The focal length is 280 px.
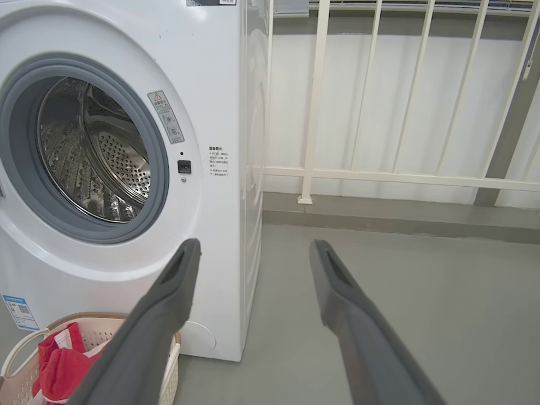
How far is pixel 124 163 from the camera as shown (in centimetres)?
86.0

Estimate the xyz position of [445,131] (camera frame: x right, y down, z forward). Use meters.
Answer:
(0.797, -0.319, 1.348)

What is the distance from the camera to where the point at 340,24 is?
49.81 inches

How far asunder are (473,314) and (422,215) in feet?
1.919

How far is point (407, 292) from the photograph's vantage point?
0.915 meters

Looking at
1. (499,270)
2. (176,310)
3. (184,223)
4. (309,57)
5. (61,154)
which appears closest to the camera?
(176,310)

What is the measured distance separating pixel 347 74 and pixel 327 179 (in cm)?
49.8

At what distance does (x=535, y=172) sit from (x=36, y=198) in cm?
188.3

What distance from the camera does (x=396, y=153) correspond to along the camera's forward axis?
1.341 meters

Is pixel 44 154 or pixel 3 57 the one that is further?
pixel 44 154

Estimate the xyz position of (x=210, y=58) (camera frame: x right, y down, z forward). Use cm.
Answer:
(-8.4, -19.9, 39.1)

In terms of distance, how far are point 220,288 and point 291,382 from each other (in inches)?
11.26

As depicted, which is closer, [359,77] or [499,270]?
[499,270]

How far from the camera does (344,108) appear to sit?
1.376 meters

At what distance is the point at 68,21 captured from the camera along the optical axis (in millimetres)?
397

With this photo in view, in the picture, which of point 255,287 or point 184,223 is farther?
point 255,287

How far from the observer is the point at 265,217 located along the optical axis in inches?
52.97

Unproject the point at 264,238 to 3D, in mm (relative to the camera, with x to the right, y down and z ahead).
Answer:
(-28, 161, 1209)

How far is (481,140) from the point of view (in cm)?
140.3

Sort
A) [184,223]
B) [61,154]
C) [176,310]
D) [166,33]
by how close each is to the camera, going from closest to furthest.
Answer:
1. [176,310]
2. [166,33]
3. [184,223]
4. [61,154]

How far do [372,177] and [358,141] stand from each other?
18.9 centimetres

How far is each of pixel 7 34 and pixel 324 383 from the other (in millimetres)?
889

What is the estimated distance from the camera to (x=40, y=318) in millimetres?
612
